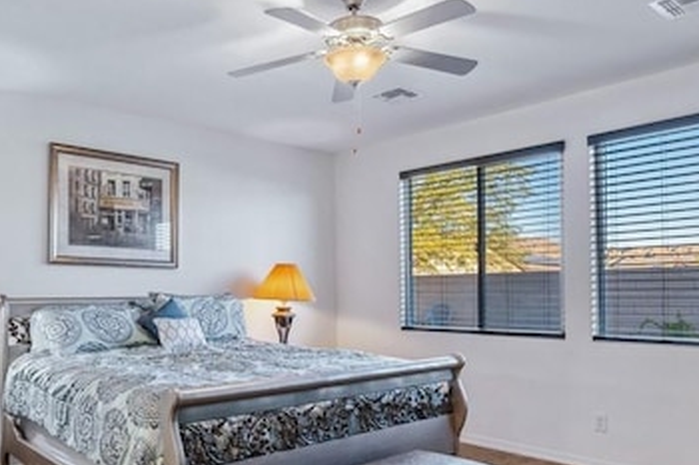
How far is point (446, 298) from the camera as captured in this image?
17.7ft

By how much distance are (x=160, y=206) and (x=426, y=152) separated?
2.37 m

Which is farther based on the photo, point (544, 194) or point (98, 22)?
point (544, 194)

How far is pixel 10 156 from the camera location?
12.7 ft

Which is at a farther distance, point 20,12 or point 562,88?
point 562,88

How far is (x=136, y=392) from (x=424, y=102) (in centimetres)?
319

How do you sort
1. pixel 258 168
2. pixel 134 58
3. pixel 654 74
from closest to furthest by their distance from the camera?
pixel 134 58, pixel 654 74, pixel 258 168

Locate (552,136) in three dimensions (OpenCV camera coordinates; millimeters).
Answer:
(1438, -678, 4805)

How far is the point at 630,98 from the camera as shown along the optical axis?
4471mm

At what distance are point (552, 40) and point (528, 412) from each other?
8.70 feet

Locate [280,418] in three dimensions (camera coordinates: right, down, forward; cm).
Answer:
(-30, 79, 248)

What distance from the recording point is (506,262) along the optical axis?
505cm

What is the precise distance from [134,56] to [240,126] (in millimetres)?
1630

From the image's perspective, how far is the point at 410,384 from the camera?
312 centimetres

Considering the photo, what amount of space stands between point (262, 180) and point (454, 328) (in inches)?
84.1

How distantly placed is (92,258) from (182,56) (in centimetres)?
165

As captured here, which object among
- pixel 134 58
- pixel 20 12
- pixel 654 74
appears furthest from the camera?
pixel 654 74

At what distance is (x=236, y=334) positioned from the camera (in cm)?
454

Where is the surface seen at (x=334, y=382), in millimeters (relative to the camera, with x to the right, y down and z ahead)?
(-76, 675, 2675)

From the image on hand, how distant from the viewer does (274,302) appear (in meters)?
5.51

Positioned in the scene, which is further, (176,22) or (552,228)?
(552,228)

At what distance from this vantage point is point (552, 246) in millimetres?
4818

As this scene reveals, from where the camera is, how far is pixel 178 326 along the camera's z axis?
3927 millimetres
